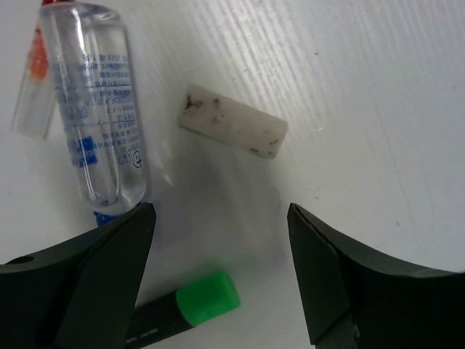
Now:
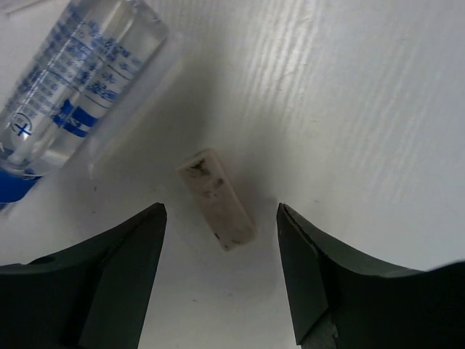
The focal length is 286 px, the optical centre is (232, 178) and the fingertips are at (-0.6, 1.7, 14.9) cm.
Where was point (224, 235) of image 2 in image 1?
[259, 144]
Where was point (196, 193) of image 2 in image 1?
[206, 127]
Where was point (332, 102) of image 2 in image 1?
out of view
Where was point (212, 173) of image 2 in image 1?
[204, 100]
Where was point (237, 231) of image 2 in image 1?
[266, 132]
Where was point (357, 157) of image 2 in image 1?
out of view
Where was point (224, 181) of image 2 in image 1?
[219, 98]
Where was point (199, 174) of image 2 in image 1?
[195, 109]
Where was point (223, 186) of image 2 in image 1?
[222, 103]
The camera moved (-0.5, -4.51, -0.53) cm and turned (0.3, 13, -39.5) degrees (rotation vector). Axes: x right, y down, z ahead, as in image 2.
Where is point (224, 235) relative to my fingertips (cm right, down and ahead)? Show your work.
Same point in image 1: (259, 144)
Lens distortion: small
Without the rotation = (259, 144) rotated by (-0.3, -13, 39.5) degrees = (214, 149)
Shift in y = 149 - 235 = -86 px
Pixels from centre = 149 - 178 = -29 px
Depth = (focal length * move down - pixels from centre * move ahead) / shift = (286 * (-4.51) - (-29) * (-0.53)) / (-86) = (-1289.86 - 15.37) / (-86) = -1305.23 / (-86) = 15.2 cm
Right of the camera = (x - centre x) * depth / focal length = (224 - 232) * 15.2 / 286 = -0.4 cm
Down from the camera = (y - centre y) * depth / focal length = (235 - 178) * 15.2 / 286 = 3.0 cm
From the fingertips = (right, down, depth) - fingertips = (-0.4, 3.0, 15.2) - (-0.6, 1.7, 14.9) = (0.2, 1.3, 0.3) cm
Between the fingers? maybe
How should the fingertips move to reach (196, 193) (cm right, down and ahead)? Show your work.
Same point in image 1: (206, 127)
Lens distortion: small
Without the rotation = (206, 127) rotated by (-0.3, -13, 39.5) degrees = (183, 100)
Shift in y = 100 - 193 = -93 px
Pixels from centre = 100 - 178 = -78 px
Depth = (focal length * move down - pixels from centre * move ahead) / shift = (286 * (-4.51) - (-78) * (-0.53)) / (-93) = (-1289.86 - 41.34) / (-93) = -1331.2 / (-93) = 14.3 cm
Right of the camera = (x - centre x) * depth / focal length = (196 - 232) * 14.3 / 286 = -1.8 cm
Down from the camera = (y - centre y) * depth / focal length = (193 - 178) * 14.3 / 286 = 0.8 cm
From the fingertips = (right, down, depth) - fingertips = (-1.8, 0.8, 14.3) - (-0.6, 1.7, 14.9) = (-1.2, -0.9, -0.6) cm
Between the fingers? maybe
